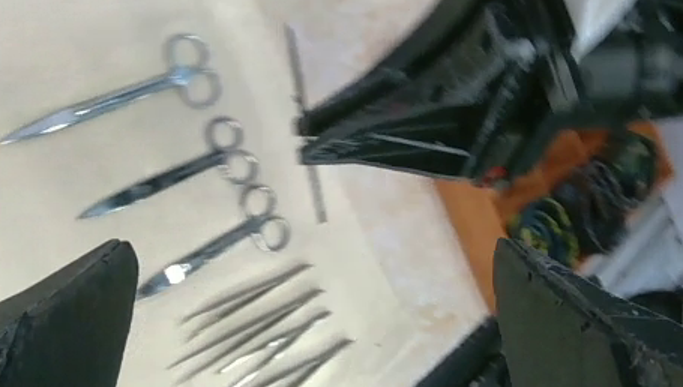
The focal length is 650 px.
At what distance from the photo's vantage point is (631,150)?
2.248 feet

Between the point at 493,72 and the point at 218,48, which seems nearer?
the point at 493,72

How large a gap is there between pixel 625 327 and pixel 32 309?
0.285 feet

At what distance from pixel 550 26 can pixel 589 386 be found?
6.63 inches

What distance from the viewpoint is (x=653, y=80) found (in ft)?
0.857

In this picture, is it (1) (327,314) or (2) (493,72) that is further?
(1) (327,314)

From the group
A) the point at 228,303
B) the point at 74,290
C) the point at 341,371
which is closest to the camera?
the point at 74,290

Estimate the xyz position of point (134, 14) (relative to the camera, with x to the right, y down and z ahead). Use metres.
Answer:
(-0.146, -0.126, 0.444)

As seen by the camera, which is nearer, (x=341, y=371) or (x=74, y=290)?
(x=74, y=290)

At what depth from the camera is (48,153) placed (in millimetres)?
392

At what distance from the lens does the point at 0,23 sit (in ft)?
1.267

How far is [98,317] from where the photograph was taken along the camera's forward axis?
12.1 centimetres

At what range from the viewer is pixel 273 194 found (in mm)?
492

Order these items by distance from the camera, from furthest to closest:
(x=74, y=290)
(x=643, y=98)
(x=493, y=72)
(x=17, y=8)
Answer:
(x=17, y=8) → (x=643, y=98) → (x=493, y=72) → (x=74, y=290)

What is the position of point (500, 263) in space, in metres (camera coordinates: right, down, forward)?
(0.034, 0.015, 0.144)

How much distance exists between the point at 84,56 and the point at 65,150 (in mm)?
67

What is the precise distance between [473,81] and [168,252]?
0.262 m

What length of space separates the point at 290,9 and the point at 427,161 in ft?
0.926

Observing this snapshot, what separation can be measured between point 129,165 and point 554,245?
0.405 metres

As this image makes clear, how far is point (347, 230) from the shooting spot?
53.0 cm

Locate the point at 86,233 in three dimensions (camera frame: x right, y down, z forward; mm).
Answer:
(-160, 25, 399)

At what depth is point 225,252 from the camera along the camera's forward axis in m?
0.457

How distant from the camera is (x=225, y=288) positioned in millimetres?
452
